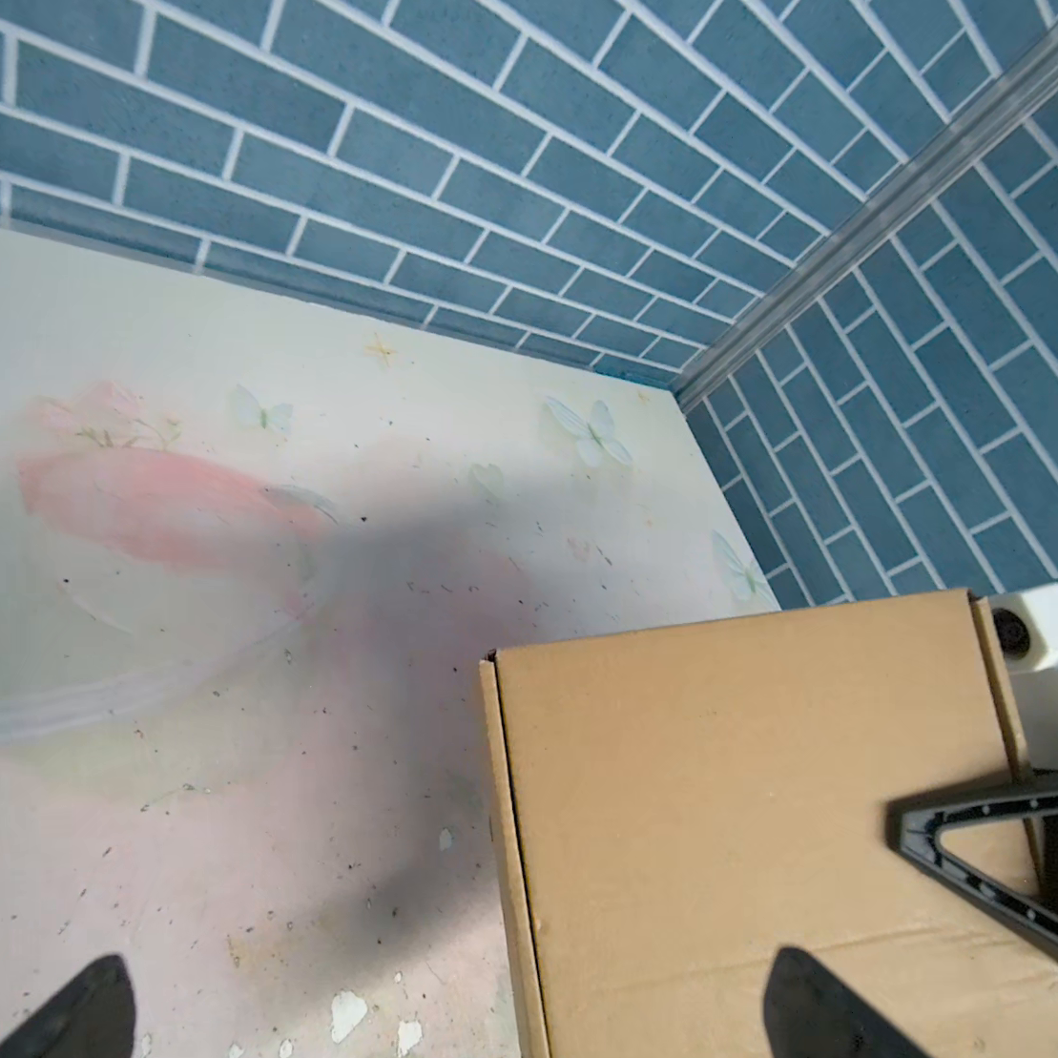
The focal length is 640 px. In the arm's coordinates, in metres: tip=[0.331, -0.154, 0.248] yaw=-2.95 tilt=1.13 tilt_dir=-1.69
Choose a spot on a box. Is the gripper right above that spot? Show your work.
Box: pixel (707, 756)
Spot straight below the gripper: (116, 1032)
Error right in the picture ~ 0.151 m
Error up in the picture ~ 0.077 m
Picture right, in the arm's axes = (cos(yaw), sin(yaw)) = (cos(-2.95), sin(-2.95)) = (-0.982, -0.190)
Picture up, in the arm's axes = (-sin(yaw), cos(yaw)) = (0.190, -0.982)
Move = error right * picture right + error up * picture up = 0.151 * (-0.982, -0.190) + 0.077 * (0.190, -0.982) = (-0.134, -0.104) m
New position = tip + move = (0.331, -0.154) + (-0.134, -0.104) = (0.197, -0.258) m
Distance to move = sqrt((-0.134)**2 + (-0.104)**2) = 0.170 m
Lined up (within 0.02 m)? 0.170 >= 0.02, so no
